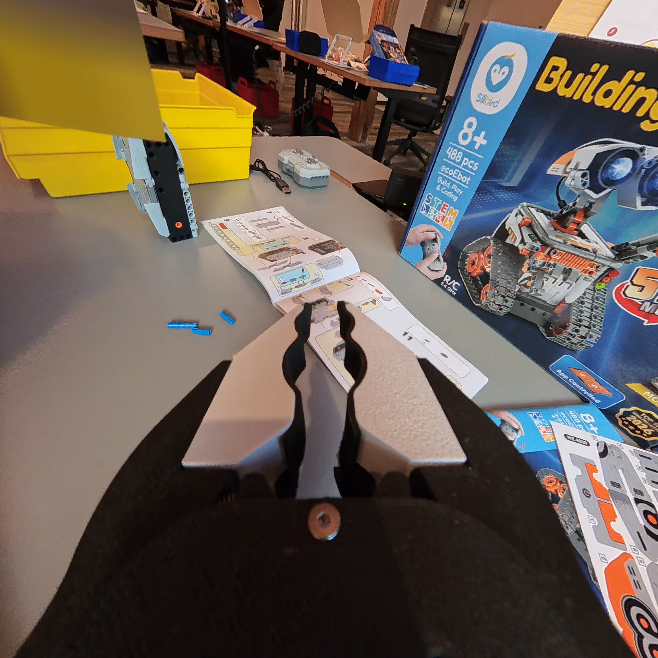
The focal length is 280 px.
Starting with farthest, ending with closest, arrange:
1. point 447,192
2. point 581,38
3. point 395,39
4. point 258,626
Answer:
point 395,39
point 447,192
point 581,38
point 258,626

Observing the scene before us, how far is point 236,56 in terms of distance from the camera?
112.74 inches

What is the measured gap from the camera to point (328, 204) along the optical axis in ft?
1.525

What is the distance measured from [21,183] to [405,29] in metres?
6.726

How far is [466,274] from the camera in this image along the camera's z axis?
31.7 centimetres

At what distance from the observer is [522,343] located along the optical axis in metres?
0.292

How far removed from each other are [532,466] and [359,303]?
0.199 meters

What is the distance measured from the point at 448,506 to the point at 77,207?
0.476 m

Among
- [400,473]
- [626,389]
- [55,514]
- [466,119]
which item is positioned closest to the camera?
[400,473]

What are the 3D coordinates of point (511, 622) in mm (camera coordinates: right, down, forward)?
(26, 42, 39)

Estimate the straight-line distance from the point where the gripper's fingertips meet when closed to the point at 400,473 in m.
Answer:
0.104

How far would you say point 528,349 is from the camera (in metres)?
0.289

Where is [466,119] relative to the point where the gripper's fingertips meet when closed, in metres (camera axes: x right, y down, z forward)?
(0.131, -0.184, 0.107)

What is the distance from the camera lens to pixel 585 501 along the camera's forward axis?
0.198m

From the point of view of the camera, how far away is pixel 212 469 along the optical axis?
6.3 centimetres

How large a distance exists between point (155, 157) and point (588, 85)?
1.153 feet

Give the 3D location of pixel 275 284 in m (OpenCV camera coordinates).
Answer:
(-0.056, -0.046, 0.286)

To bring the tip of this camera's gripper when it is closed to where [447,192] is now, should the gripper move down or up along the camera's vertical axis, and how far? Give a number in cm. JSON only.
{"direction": "up", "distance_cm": 13.5}

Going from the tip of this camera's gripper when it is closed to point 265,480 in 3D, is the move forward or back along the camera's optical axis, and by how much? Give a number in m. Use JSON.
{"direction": "back", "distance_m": 0.094}

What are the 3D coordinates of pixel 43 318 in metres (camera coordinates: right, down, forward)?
(-0.236, -0.009, 0.228)

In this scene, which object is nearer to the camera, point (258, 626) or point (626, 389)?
point (258, 626)

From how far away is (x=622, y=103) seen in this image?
0.182 metres

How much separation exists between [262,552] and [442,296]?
1.120ft

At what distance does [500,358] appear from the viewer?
28.6cm

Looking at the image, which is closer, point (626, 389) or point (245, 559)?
point (245, 559)

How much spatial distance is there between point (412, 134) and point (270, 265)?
339.4cm

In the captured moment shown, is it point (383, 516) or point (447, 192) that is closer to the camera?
point (383, 516)
